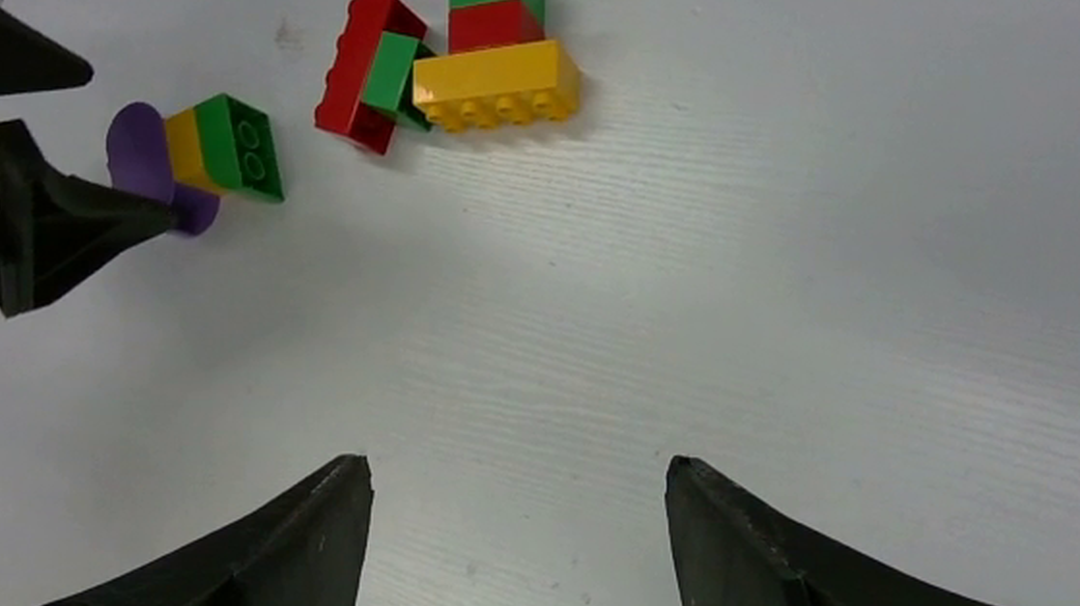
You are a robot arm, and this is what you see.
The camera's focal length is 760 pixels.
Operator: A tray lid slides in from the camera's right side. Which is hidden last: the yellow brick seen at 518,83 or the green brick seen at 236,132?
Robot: the green brick
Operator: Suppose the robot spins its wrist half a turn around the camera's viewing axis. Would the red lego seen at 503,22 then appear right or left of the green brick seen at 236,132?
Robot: left
